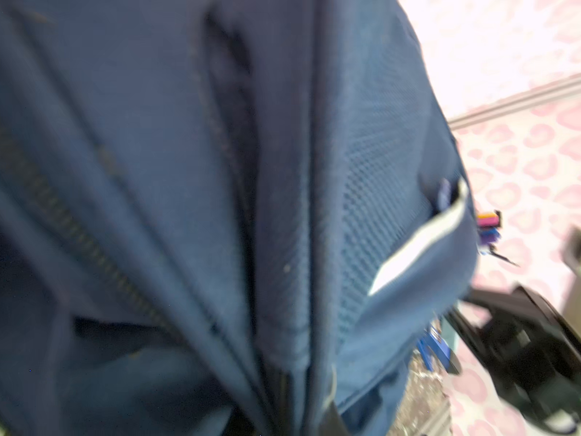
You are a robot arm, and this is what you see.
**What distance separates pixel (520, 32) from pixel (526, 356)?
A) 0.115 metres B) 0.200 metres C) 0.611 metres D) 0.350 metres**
C

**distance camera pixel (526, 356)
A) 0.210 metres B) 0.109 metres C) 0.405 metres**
A

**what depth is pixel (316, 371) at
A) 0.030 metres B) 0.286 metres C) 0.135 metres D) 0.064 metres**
D

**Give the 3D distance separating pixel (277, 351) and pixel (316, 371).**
0.011 metres.

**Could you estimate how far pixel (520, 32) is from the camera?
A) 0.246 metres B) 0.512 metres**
B

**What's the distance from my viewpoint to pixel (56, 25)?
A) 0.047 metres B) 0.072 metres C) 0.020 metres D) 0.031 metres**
A

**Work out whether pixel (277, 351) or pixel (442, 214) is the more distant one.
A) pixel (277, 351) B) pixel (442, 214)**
B

